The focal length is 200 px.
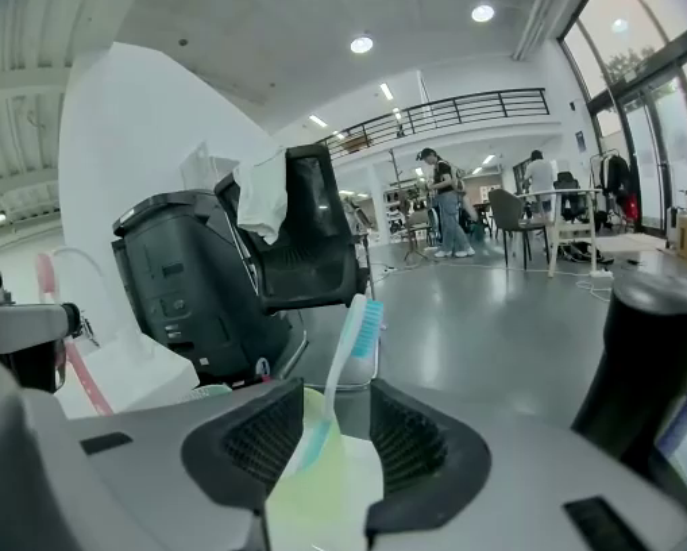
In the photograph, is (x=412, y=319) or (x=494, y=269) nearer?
(x=412, y=319)

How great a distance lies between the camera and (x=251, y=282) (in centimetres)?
105.6

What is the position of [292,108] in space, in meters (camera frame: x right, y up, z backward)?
(-1.391, 4.644, -4.653)

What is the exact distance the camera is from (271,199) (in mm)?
568

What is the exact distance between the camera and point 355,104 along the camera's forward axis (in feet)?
15.288

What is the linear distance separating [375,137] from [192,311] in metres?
5.573

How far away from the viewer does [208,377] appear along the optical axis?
2.748 feet

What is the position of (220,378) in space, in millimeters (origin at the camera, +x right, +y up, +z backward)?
(-609, -514, -852)

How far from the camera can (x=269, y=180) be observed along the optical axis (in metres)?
0.556

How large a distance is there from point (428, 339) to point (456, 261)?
1.778 metres

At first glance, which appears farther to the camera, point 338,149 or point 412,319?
point 338,149

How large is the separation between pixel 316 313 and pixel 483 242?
122.52 inches

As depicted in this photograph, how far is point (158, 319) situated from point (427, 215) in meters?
4.249

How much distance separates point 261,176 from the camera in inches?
21.76

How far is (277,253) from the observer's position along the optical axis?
83.9 centimetres

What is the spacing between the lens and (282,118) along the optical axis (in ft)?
15.953

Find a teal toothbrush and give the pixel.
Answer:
[350,345]

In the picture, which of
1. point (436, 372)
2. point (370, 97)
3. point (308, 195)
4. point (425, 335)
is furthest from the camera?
point (370, 97)

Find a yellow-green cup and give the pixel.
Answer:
(321, 505)
